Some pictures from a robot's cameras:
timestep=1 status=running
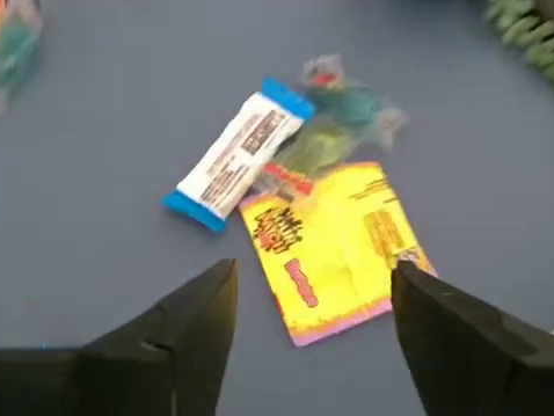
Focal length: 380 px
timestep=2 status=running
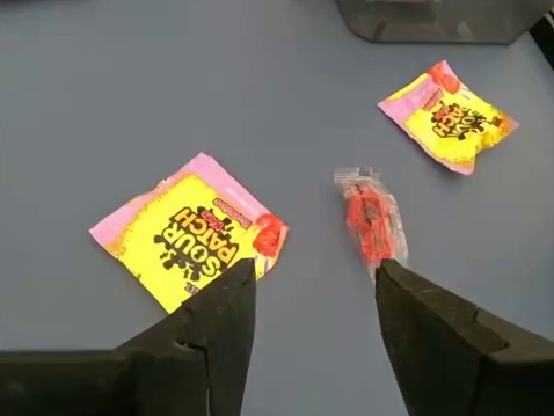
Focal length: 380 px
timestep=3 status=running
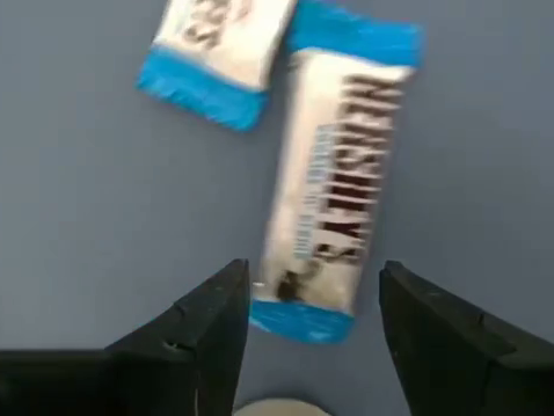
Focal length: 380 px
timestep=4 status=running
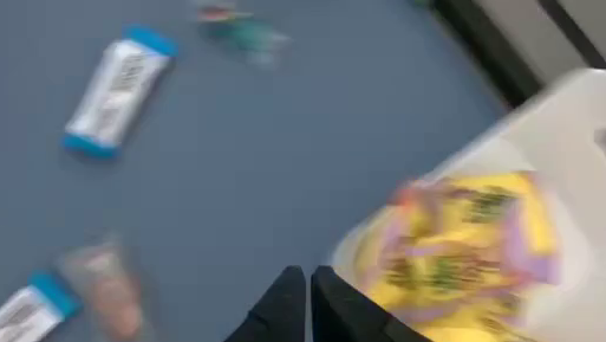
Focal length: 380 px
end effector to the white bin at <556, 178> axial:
15 cm.
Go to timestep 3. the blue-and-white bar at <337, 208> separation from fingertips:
2 cm.
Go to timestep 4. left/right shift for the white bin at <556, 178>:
Right: 18 cm.
